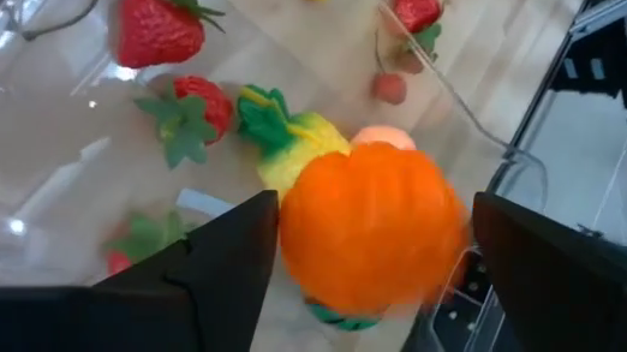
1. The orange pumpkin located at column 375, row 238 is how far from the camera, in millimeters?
89
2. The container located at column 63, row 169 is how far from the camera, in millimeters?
163
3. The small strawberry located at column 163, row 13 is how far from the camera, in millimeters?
151
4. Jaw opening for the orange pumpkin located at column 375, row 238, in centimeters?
5
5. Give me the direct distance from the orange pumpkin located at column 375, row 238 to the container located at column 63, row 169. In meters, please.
0.15
